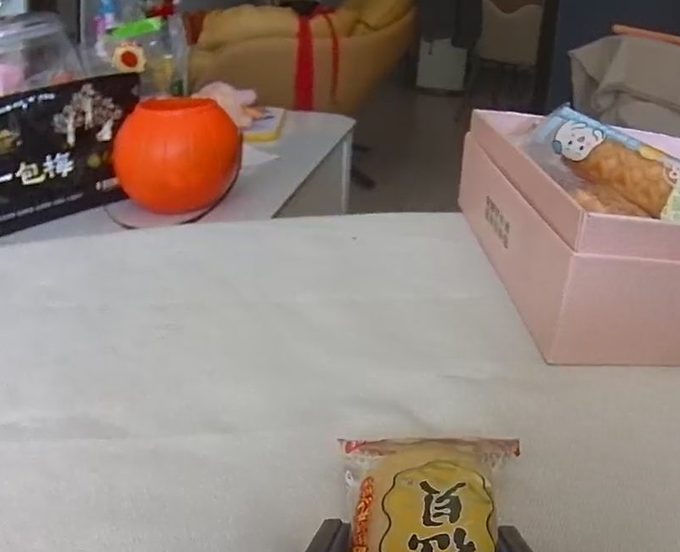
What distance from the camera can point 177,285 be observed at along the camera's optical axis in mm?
307

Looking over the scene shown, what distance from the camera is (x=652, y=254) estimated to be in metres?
0.23

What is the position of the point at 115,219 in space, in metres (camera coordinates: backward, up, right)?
(-0.719, 0.074, -0.267)

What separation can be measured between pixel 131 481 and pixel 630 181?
0.955ft

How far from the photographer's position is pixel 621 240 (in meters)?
0.23

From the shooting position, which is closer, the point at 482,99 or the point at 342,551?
the point at 342,551

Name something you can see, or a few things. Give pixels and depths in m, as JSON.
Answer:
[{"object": "orange pumpkin pot", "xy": [175, 154], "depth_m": 0.687}, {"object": "black snack bag", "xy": [51, 163], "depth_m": 0.727}]

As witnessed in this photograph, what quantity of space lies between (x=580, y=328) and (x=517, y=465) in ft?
0.24

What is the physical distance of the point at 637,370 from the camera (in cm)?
24.8

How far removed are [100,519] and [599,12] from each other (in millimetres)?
2036

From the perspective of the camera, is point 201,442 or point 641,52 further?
point 641,52

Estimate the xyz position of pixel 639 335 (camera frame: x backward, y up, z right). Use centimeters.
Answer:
(-24.5, -2.2, 12.6)

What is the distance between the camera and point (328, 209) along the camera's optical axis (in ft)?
3.65

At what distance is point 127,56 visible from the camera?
2.505 ft

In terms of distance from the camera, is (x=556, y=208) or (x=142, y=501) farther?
(x=556, y=208)

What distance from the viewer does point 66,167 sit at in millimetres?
740

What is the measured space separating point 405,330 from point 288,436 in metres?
0.08

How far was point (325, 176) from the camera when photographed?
3.431 feet
